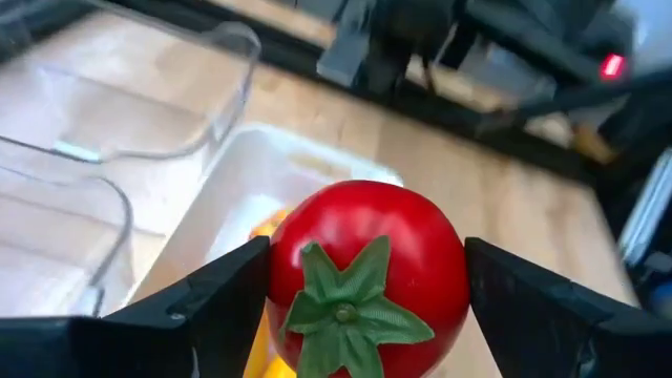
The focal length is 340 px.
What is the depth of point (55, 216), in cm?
25.6
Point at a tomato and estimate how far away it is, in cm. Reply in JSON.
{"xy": [368, 315], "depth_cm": 8.9}
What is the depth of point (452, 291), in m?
0.094
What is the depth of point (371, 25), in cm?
39.8
